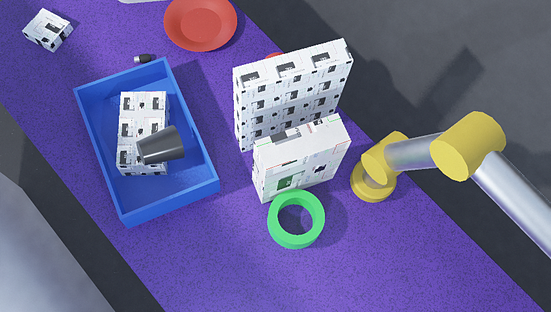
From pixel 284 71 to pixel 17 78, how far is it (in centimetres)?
64.6

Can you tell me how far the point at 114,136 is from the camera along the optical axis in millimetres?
1104

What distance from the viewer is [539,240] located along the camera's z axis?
72.6cm

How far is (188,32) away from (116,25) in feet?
0.551

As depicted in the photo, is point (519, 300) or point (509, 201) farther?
point (519, 300)

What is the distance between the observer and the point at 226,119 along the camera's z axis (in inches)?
44.74

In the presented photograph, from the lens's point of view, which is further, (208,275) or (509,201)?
(208,275)

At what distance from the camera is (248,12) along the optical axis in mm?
1919

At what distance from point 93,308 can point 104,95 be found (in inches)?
26.70

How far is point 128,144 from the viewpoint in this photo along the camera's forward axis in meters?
1.032

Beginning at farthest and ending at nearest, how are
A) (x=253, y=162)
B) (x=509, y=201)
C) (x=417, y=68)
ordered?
(x=417, y=68), (x=253, y=162), (x=509, y=201)

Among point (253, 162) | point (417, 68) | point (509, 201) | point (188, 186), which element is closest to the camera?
point (509, 201)

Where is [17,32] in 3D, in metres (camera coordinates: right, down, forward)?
(-0.591, -0.284, 1.186)

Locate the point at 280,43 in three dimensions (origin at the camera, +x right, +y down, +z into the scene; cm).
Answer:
(1.8, -40.8, 187.3)

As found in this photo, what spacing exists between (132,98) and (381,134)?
2.997 ft

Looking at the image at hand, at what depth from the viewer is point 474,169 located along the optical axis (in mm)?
715

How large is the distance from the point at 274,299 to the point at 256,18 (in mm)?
1192

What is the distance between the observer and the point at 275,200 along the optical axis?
1.026 metres

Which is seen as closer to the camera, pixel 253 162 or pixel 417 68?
pixel 253 162

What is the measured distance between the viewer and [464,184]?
4.961 feet

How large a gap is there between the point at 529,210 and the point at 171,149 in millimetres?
623

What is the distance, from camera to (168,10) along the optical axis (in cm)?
120.7

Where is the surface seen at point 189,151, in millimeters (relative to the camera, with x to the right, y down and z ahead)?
(-184, -10, 1102)
